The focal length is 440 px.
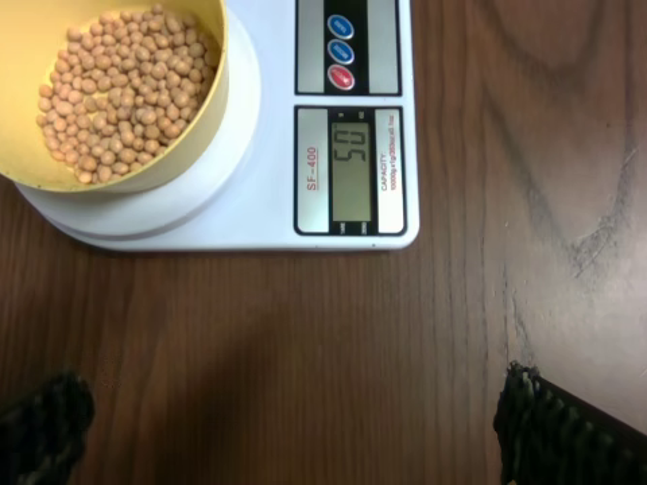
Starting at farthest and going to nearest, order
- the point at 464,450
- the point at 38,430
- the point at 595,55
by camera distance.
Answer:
1. the point at 595,55
2. the point at 464,450
3. the point at 38,430

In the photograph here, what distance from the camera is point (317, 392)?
0.697ft

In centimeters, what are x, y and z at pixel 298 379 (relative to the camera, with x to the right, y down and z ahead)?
(-1.3, 6.7, 21.4)

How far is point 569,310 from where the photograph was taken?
0.708 feet

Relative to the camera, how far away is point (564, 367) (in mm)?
211

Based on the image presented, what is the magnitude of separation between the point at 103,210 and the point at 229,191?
0.201 ft

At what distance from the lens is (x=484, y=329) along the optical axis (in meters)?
0.216

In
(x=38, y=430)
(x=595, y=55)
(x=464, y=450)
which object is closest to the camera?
(x=38, y=430)

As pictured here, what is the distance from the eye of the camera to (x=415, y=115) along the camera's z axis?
23.9 centimetres

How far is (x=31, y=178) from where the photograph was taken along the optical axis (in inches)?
6.57

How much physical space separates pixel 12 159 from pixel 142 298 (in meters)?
0.090

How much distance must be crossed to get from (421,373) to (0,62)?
9.48 inches

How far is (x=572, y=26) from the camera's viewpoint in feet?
0.805

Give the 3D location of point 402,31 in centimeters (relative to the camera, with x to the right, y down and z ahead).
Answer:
(4.2, -11.3, 23.7)

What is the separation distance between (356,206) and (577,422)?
0.149 metres

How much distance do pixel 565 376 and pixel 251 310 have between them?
153 millimetres

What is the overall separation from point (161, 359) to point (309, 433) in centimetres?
8.3

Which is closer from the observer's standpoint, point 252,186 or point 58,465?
point 58,465

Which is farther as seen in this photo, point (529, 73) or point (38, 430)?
point (529, 73)

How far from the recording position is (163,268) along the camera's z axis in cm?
22.9

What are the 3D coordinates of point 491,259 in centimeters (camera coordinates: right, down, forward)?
(8.3, 0.8, 22.2)

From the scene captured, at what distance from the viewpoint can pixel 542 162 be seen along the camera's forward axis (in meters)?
0.231

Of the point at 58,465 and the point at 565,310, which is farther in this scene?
the point at 565,310
